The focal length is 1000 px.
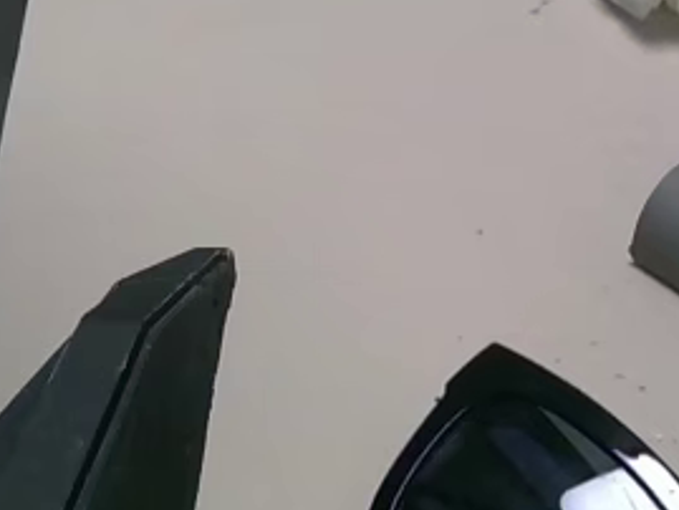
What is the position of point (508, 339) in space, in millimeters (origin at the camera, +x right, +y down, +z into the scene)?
(40, 19, 230)

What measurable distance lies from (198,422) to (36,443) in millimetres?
28

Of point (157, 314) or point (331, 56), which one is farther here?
point (331, 56)

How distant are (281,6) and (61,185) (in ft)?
0.403

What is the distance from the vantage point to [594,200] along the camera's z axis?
273 mm

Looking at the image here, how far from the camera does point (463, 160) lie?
0.284m

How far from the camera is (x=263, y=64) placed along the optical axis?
318 mm

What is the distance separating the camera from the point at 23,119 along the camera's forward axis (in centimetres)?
28.1

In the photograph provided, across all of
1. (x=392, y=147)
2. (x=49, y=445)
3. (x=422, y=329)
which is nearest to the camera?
(x=49, y=445)

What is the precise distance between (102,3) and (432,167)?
0.136 m

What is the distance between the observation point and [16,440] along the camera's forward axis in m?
0.087

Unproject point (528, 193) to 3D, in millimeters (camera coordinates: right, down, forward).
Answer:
(54, -18, 275)

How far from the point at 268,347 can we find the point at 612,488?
0.083 meters

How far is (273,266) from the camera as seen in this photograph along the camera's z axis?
0.244 m

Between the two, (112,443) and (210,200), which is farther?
(210,200)

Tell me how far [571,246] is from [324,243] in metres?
0.065

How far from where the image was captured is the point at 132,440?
92mm

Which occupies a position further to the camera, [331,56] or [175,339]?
[331,56]

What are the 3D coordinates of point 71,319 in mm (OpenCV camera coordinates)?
(-59, 14, 225)

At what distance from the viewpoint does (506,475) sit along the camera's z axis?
0.593 feet

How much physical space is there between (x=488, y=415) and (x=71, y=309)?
9.8 centimetres

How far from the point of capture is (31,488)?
0.267 ft

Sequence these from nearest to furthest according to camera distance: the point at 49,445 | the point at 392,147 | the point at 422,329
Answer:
the point at 49,445
the point at 422,329
the point at 392,147
